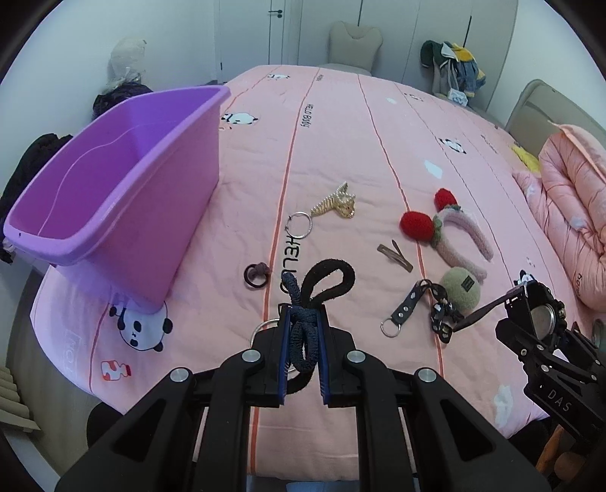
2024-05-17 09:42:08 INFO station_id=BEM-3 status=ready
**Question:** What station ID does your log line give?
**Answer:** BEM-3

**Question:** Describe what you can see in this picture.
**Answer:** A gripper is over a bed with a panda-patterned sheet, on which a large plastic tub and small items such as a headband, a hair clip and keychains are laid out.

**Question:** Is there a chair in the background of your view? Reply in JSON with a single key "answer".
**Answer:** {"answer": "yes"}

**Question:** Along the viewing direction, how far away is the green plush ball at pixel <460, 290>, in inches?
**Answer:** 11.5 inches

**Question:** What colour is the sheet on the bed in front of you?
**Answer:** Pink

